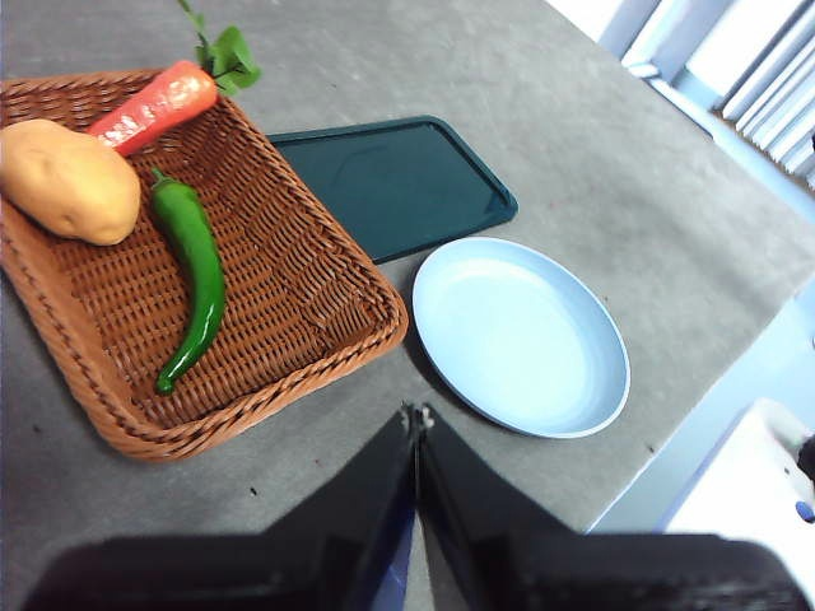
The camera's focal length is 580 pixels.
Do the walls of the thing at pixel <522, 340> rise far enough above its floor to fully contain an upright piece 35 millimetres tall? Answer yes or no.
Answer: No.
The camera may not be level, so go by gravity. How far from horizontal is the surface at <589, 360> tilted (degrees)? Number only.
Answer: 25
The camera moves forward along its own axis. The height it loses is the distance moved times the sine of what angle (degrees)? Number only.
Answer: 47
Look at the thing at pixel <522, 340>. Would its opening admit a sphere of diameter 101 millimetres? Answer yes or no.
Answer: Yes.
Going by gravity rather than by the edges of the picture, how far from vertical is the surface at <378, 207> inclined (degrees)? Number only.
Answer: 90
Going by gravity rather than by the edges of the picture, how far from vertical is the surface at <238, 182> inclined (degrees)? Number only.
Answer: 24
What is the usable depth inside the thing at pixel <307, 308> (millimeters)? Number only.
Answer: 55
